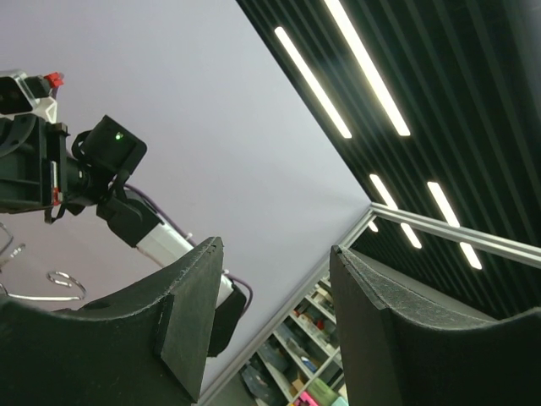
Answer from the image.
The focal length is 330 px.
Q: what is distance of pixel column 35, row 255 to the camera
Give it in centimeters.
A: The camera is 72.9cm from pixel column 35, row 255.
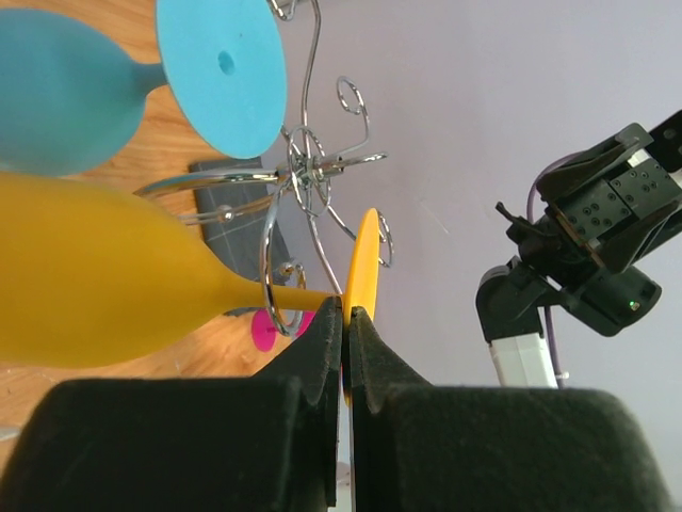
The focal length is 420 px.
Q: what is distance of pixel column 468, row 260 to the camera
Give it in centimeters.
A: The camera is 73.4cm from pixel column 468, row 260.
